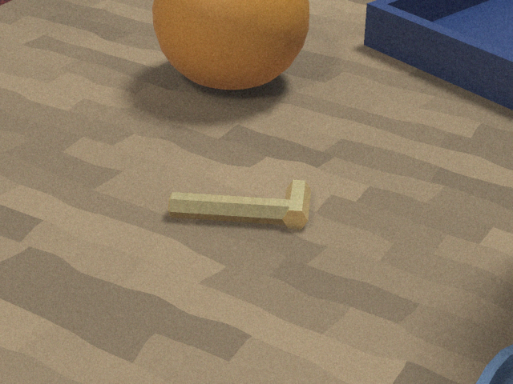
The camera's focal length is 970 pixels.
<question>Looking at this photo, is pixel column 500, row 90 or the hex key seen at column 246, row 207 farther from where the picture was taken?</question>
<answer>Pixel column 500, row 90</answer>
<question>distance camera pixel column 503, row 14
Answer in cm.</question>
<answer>48.9 centimetres</answer>
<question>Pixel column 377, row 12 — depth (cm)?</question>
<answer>44.8 centimetres</answer>
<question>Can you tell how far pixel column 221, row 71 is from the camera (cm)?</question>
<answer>39.3 centimetres</answer>
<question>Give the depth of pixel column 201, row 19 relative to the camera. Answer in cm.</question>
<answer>38.2 centimetres</answer>
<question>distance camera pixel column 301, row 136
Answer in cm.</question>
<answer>38.7 centimetres</answer>
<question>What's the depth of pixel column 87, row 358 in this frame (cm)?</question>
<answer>27.7 centimetres</answer>
